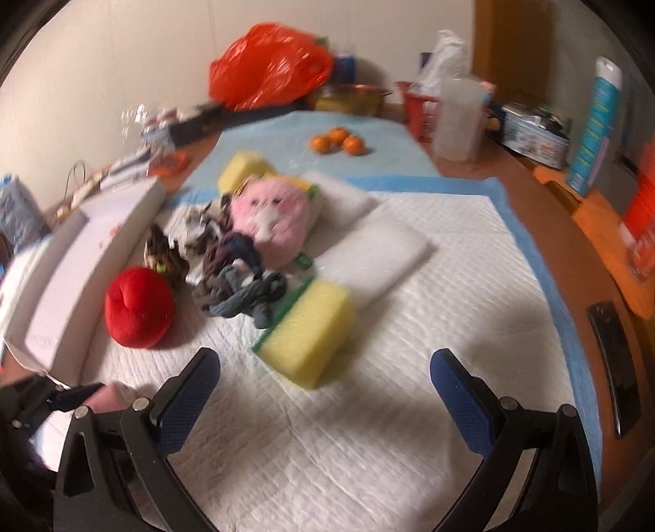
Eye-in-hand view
(1) How far is pixel (382, 89) from me, looking through this camera?
A: 963 millimetres B: 217 millimetres C: 103 millimetres D: 457 millimetres
Solution: D
(2) Is pixel (319, 111) nearer to the camera than pixel (260, 227), or the other way round?
A: pixel (260, 227) B: pixel (319, 111)
Solution: A
(3) Can you tell if pixel (266, 174) is more than 500 millimetres away from the camera?
A: No B: Yes
Solution: A
